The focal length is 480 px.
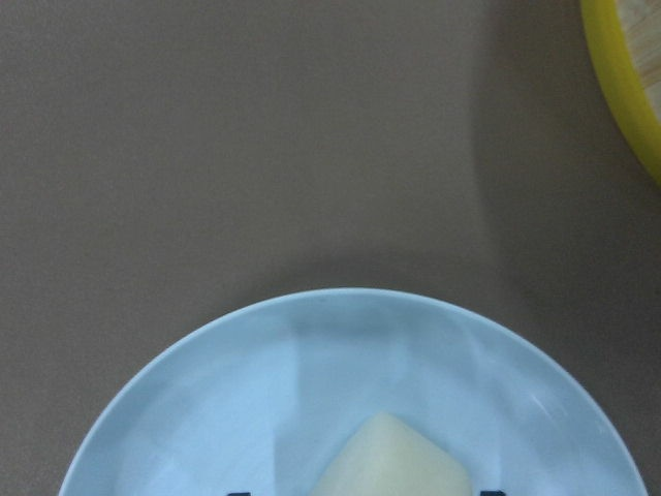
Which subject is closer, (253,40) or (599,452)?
(599,452)

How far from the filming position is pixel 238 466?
0.518 feet

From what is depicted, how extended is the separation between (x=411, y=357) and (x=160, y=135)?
0.369 feet

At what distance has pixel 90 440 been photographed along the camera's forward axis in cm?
14.0

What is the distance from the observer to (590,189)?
162mm

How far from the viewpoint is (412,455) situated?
0.141m

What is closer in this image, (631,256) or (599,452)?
(599,452)

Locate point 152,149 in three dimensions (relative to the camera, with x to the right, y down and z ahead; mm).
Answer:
(-61, -35, 165)

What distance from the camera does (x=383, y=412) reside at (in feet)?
0.511

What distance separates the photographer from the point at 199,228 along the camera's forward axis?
16.5 cm

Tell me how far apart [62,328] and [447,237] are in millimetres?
136

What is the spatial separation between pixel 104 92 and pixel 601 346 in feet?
0.625

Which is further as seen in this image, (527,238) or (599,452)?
(527,238)

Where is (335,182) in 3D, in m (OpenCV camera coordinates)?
(0.002, -0.023, 0.164)

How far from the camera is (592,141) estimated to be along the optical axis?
0.532 feet

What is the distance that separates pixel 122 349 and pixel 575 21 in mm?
192

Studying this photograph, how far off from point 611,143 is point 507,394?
9.1 cm

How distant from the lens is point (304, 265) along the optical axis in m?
0.164

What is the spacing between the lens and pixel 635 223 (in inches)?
6.37

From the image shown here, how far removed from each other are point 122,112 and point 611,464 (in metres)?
0.191

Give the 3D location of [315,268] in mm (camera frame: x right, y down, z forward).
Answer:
(-5, 6, 164)
